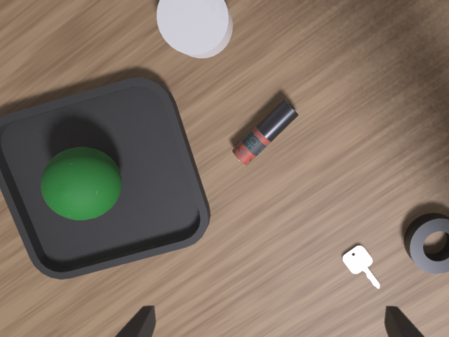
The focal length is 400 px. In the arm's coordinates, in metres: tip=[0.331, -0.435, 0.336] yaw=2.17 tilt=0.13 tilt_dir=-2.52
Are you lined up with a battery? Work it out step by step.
Battery: at (265, 133)
Going straight down, the gripper lands at: (272, 170)
Gap right in the picture: about -0.006 m
Gap up in the picture: about 0.039 m
Picture right, in the arm's axes = (cos(yaw), sin(yaw)) = (cos(2.17), sin(2.17)) = (-0.564, 0.826)
Picture up, in the arm's axes = (-sin(yaw), cos(yaw)) = (-0.826, -0.564)
Move = gap right * picture right + gap up * picture up = -0.006 * (-0.564, 0.826) + 0.039 * (-0.826, -0.564) = (-0.029, -0.027) m
Goal = tip + move = (0.331, -0.435) + (-0.029, -0.027) = (0.302, -0.462) m
Distance to move = sqrt((-0.029)^2 + (-0.027)^2) = 0.040 m
Lined up (within 0.02 m)? 0.040 >= 0.02, so no
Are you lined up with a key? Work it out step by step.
Key: at (359, 262)
Going straight down, the gripper lands at: (272, 170)
Gap right in the picture: about 0.091 m
Gap up in the picture: about -0.097 m
Picture right, in the arm's axes = (cos(yaw), sin(yaw)) = (cos(2.17), sin(2.17)) = (-0.564, 0.826)
Picture up, in the arm's axes = (-sin(yaw), cos(yaw)) = (-0.826, -0.564)
Move = gap right * picture right + gap up * picture up = 0.091 * (-0.564, 0.826) + (-0.097) * (-0.826, -0.564) = (0.029, 0.130) m
Goal = tip + move = (0.331, -0.435) + (0.029, 0.130) = (0.360, -0.305) m
Distance to move = sqrt(0.029^2 + 0.130^2) = 0.133 m
Lined up (within 0.02 m)? 0.133 >= 0.02, so no
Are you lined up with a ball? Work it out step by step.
Ball: at (81, 183)
Going straight down, the gripper lands at: (272, 170)
Gap right in the picture: about -0.161 m
Gap up in the picture: about 0.001 m
Picture right, in the arm's axes = (cos(yaw), sin(yaw)) = (cos(2.17), sin(2.17)) = (-0.564, 0.826)
Picture up, in the arm's axes = (-sin(yaw), cos(yaw)) = (-0.826, -0.564)
Move = gap right * picture right + gap up * picture up = -0.161 * (-0.564, 0.826) + 0.001 * (-0.826, -0.564) = (0.090, -0.134) m
Goal = tip + move = (0.331, -0.435) + (0.090, -0.134) = (0.421, -0.569) m
Distance to move = sqrt(0.090^2 + (-0.134)^2) = 0.161 m
Lined up (within 0.02 m)? 0.161 >= 0.02, so no
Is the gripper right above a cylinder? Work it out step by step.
Cylinder: at (195, 26)
Going straight down, the gripper lands at: (272, 170)
Gap right in the picture: about -0.066 m
Gap up in the picture: about 0.131 m
Picture right, in the arm's axes = (cos(yaw), sin(yaw)) = (cos(2.17), sin(2.17)) = (-0.564, 0.826)
Picture up, in the arm's axes = (-sin(yaw), cos(yaw)) = (-0.826, -0.564)
Move = gap right * picture right + gap up * picture up = -0.066 * (-0.564, 0.826) + 0.131 * (-0.826, -0.564) = (-0.071, -0.128) m
Goal = tip + move = (0.331, -0.435) + (-0.071, -0.128) = (0.260, -0.563) m
Distance to move = sqrt((-0.071)^2 + (-0.128)^2) = 0.146 m
Lined up (within 0.02 m)? 0.146 >= 0.02, so no
